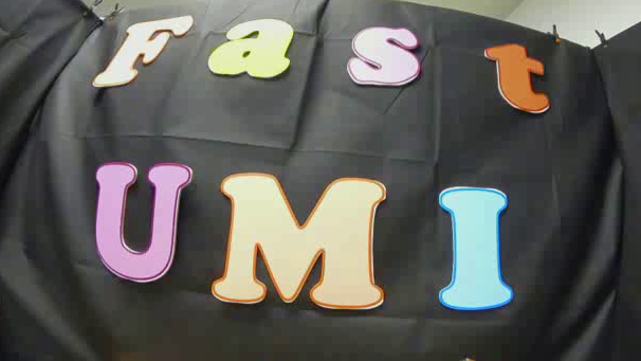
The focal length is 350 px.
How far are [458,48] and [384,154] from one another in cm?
51.0

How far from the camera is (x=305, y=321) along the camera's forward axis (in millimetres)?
633

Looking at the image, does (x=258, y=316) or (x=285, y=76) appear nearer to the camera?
(x=258, y=316)

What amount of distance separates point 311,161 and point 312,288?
0.31 metres

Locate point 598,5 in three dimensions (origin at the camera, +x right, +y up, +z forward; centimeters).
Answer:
(122.7, 102.1, 98.1)

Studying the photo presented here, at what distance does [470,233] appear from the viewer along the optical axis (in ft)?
2.19

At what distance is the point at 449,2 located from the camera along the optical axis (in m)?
2.18

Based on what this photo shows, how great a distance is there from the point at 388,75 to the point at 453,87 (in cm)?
17.9

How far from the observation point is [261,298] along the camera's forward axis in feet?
2.14

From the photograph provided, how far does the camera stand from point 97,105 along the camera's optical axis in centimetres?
76.7

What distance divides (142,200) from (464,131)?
0.79 meters

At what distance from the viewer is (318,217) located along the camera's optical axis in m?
0.71

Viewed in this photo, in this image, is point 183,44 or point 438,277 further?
point 183,44

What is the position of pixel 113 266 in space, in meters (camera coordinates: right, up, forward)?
(-0.477, -0.197, 0.639)

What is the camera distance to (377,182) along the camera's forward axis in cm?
73.9

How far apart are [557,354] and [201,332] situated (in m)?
0.82

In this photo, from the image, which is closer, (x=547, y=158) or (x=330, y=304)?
(x=330, y=304)

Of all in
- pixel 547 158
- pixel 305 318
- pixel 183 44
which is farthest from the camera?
pixel 183 44

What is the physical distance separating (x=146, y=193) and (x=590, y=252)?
1077 millimetres

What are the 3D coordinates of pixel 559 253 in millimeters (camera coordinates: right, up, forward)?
(548, -181, 625)

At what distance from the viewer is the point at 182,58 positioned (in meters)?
0.85

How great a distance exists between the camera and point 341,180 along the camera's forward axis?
74.2cm

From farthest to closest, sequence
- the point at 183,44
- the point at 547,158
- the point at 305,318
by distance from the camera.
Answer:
the point at 183,44, the point at 547,158, the point at 305,318
